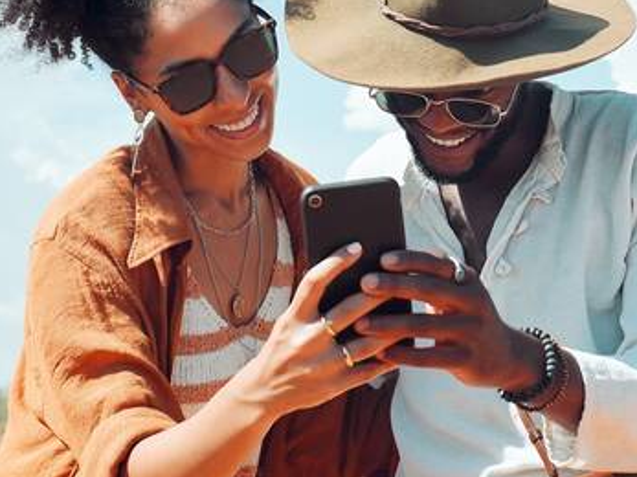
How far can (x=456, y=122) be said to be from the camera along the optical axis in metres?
2.76

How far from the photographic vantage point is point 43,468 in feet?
9.18

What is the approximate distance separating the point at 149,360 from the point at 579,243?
2.56 feet

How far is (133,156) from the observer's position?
10.0 ft

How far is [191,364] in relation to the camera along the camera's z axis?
117 inches

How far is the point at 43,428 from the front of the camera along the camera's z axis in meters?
2.84

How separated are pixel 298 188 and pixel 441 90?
699mm

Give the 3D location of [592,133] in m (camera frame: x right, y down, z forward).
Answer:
(0.50, -0.19, 2.77)

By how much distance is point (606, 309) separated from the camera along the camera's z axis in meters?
2.70

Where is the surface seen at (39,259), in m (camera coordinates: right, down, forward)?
(-0.51, 0.04, 2.81)

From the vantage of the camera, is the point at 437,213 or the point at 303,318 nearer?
the point at 303,318

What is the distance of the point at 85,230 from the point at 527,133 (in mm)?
837

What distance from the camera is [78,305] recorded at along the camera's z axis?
269cm

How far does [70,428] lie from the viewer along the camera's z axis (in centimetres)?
262

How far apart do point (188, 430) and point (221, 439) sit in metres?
0.07

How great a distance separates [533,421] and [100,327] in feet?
2.51

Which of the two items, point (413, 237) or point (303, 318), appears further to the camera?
point (413, 237)

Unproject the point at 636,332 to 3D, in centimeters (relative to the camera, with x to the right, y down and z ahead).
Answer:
(54, 16, 256)

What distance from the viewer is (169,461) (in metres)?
2.43

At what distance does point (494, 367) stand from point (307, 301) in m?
0.29

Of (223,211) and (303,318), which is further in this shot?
(223,211)
